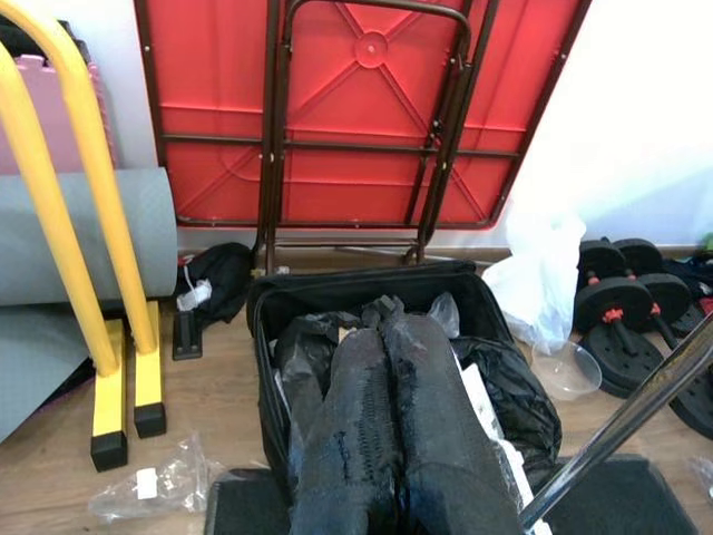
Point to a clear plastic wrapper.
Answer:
(150, 485)

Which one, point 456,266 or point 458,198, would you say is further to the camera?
point 458,198

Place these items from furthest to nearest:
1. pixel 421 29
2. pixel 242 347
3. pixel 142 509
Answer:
pixel 242 347
pixel 421 29
pixel 142 509

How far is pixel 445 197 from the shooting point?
1.175 m

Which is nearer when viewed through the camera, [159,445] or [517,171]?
[159,445]

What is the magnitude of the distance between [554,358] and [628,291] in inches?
10.30

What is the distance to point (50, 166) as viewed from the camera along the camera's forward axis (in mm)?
632

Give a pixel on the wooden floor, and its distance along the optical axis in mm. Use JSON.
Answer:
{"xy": [213, 369], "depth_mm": 1014}

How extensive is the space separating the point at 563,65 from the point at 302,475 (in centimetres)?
113.4

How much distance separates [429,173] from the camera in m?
1.095

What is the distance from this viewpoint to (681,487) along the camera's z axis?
0.988m

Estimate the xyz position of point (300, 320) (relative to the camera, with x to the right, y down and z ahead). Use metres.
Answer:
(-0.124, 0.102, 0.857)

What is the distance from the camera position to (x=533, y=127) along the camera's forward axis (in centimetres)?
108.6

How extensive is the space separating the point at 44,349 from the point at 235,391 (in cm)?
36.9

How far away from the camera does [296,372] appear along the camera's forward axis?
0.757m

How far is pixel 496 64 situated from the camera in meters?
0.978

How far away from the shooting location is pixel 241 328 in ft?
3.664

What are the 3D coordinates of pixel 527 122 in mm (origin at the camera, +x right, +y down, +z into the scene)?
(390, -348, 1088)

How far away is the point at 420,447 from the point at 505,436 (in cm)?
84.9
